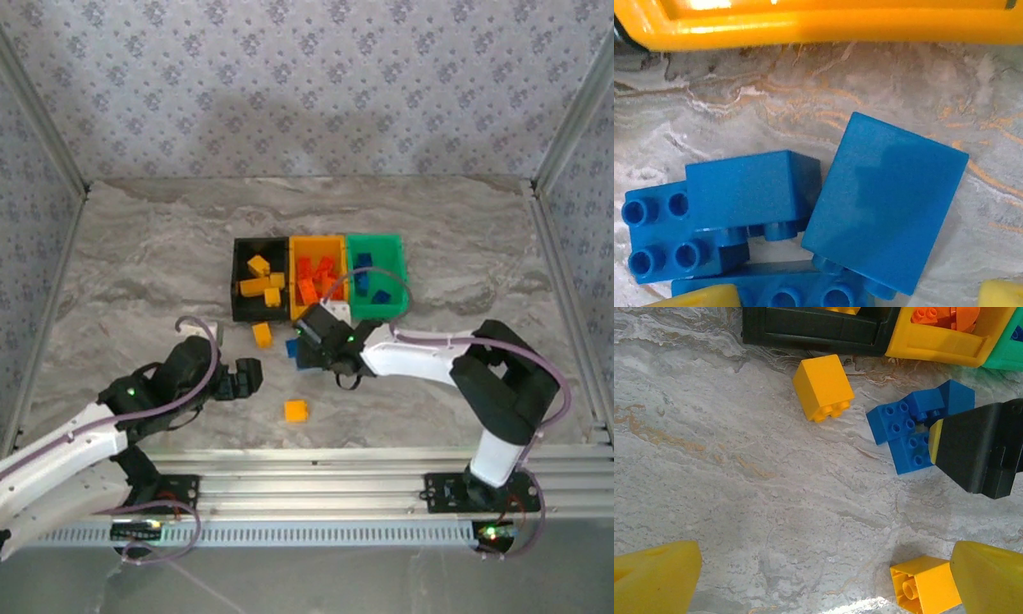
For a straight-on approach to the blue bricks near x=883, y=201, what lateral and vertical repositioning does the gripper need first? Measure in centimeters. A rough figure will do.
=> 1 centimeter to the right / 3 centimeters up.
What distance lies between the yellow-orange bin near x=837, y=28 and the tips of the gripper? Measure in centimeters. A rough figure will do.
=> 8 centimeters.
